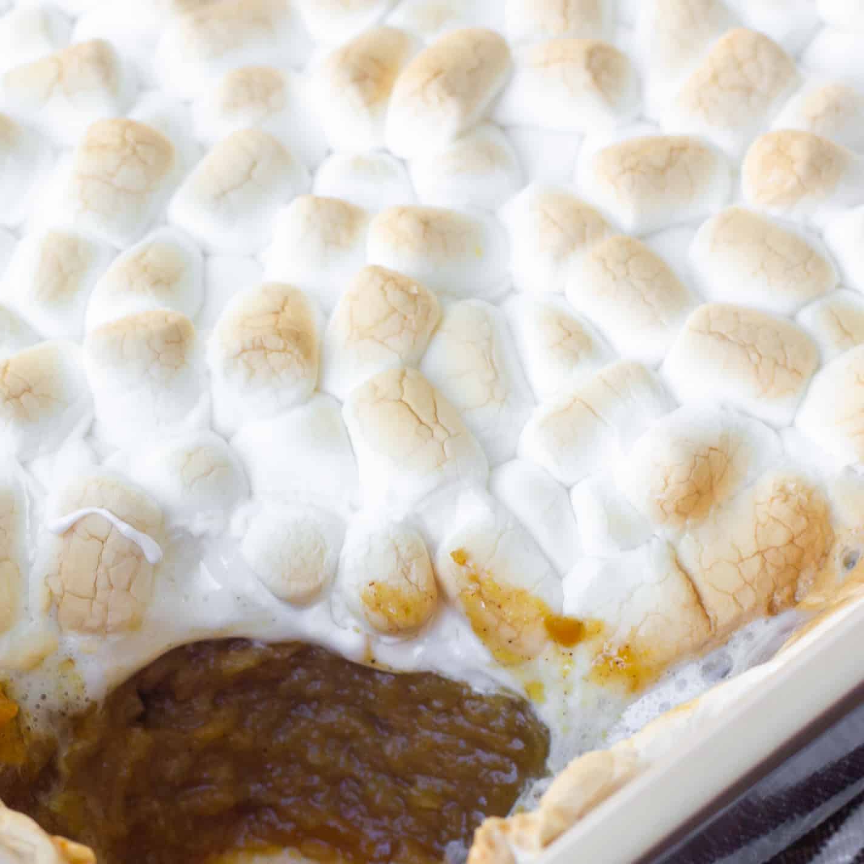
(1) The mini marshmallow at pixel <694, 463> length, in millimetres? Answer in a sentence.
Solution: It measures roughly 16 millimeters.
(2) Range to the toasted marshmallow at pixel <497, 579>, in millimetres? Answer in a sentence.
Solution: It's 219 millimeters away.
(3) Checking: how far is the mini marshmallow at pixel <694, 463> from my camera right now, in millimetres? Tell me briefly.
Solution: 218 millimeters.
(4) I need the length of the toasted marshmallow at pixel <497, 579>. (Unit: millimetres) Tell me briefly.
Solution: Around 17 millimeters, longest side.
